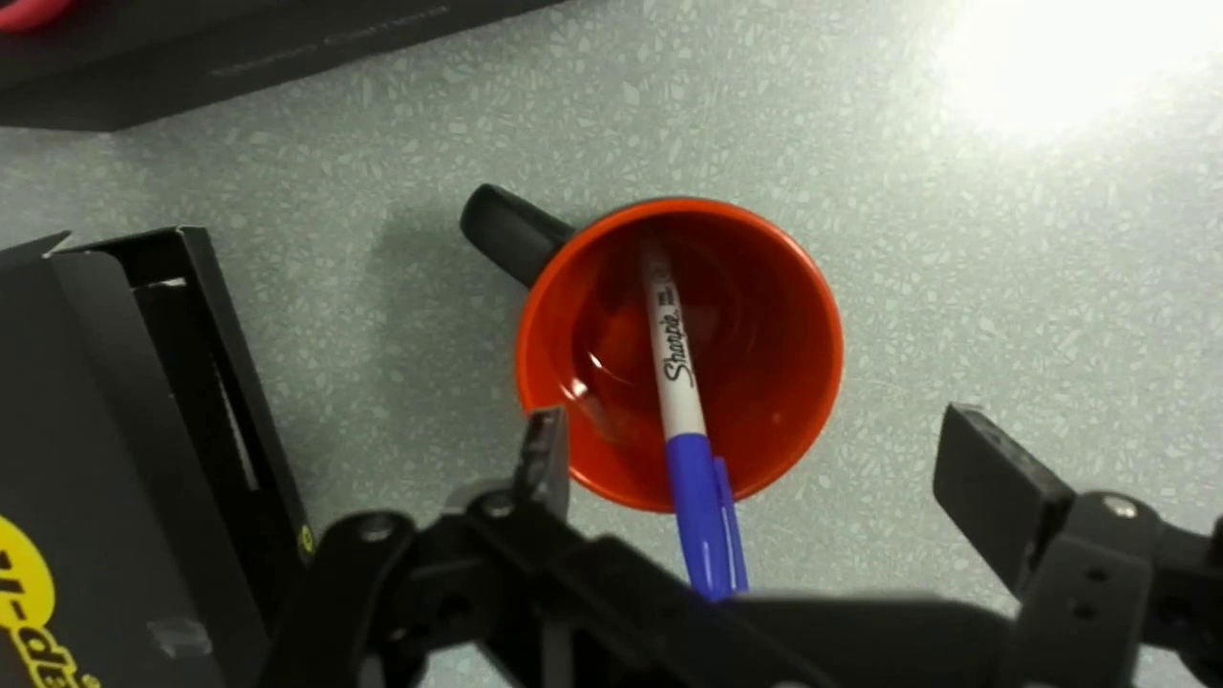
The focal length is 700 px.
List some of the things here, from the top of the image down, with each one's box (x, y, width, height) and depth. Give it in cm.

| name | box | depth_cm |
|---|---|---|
| black cardboard box | [0, 0, 559, 131] | 18.3 |
| red and black mug | [461, 184, 382, 328] | 24.9 |
| black cardboard box | [0, 228, 313, 460] | 22.7 |
| blue sharpie marker | [642, 242, 105, 359] | 18.7 |

